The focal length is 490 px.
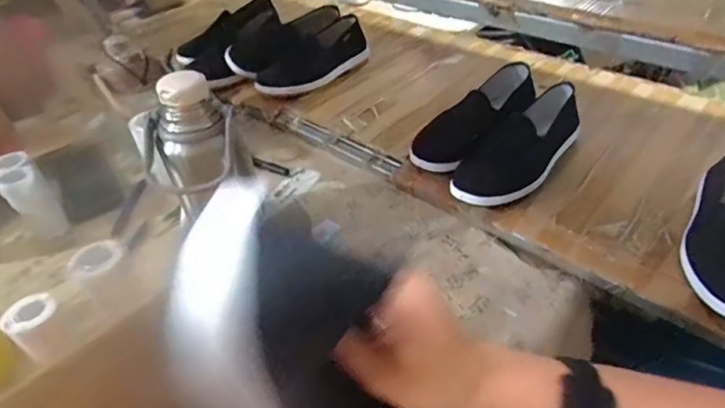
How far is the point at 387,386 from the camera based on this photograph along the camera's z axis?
27.0 centimetres

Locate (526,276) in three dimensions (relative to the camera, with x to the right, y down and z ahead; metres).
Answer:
(0.213, 0.095, 0.619)

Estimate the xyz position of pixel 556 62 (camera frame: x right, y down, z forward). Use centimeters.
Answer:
(37.8, -27.5, 92.8)

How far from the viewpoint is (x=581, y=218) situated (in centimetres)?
61.2

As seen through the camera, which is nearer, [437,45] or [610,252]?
[610,252]

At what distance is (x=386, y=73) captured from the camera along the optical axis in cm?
101.8

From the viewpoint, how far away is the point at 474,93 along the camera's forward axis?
2.395 feet

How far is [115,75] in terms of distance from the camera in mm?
801

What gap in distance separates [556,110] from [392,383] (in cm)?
64.0

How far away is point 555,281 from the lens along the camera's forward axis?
0.609 metres

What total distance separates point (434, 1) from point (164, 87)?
305mm

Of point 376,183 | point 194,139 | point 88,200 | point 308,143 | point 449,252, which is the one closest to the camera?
point 194,139

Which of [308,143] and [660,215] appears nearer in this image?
[660,215]

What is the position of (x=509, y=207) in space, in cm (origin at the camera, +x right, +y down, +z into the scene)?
(20.2, 0.4, 65.8)

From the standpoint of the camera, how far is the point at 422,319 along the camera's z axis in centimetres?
26.9

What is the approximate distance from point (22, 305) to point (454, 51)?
0.877 m

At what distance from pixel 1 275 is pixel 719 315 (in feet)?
2.917

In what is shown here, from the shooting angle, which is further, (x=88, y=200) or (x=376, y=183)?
(x=88, y=200)

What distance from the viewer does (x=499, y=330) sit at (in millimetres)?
569

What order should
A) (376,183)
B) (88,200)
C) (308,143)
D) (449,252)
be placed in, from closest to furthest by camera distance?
(449,252) → (376,183) → (308,143) → (88,200)

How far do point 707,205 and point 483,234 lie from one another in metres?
0.274

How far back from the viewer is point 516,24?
468mm

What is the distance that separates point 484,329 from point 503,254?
0.122 metres
